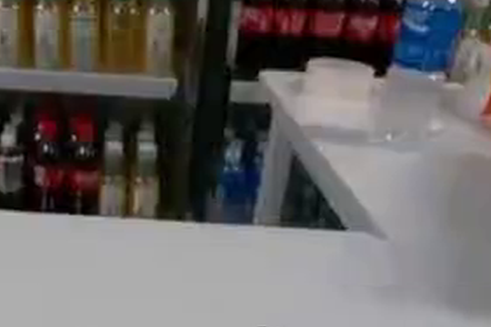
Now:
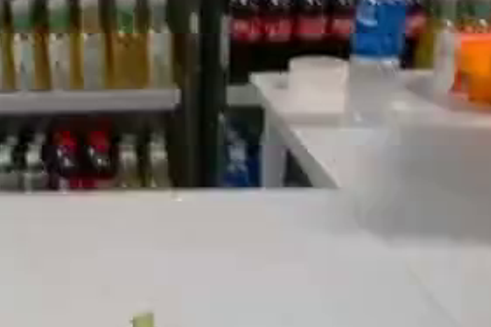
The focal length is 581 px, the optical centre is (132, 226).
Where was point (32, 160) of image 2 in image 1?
[7, 142]
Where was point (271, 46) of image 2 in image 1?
[283, 40]
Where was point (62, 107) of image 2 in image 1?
[44, 87]
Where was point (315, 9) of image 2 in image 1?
[333, 3]
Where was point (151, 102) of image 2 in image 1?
[144, 90]
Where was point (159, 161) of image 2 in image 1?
[148, 155]
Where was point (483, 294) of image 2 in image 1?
out of view
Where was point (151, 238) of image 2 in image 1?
[161, 294]
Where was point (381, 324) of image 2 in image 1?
out of view
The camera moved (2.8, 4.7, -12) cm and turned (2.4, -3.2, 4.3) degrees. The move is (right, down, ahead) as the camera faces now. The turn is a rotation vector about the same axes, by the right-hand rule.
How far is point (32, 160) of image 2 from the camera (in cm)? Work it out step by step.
Same point in image 1: (7, 142)
Lens distortion: small
Corrected for the turn = (7, 142) rotated by (-2.4, 3.2, -4.3) degrees = (36, 176)
Parallax in y = 176 - 160 = 16 px
Pixels from centre = 176 - 226 = -50 px
Depth = (focal length × move down - pixels from centre × move ahead) / parallax = (581 × 4.7 - (-50) × (-12)) / 16 = (2730.7 - 600) / 16 = 2130.7 / 16 = 133.2 cm
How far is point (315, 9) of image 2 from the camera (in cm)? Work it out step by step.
Same point in image 1: (333, 3)
Lens distortion: small
Corrected for the turn = (333, 3) rotated by (-2.4, 3.2, -4.3) degrees = (350, 11)
Parallax in x = 350 - 315 = 35 px
Pixels from centre = 350 - 132 = 218 px
Depth = (focal length × move right - pixels from centre × move ahead) / parallax = (581 × 2.8 - 218 × (-12)) / 35 = (1626.8 - (-2616)) / 35 = 4242.8 / 35 = 121.2 cm
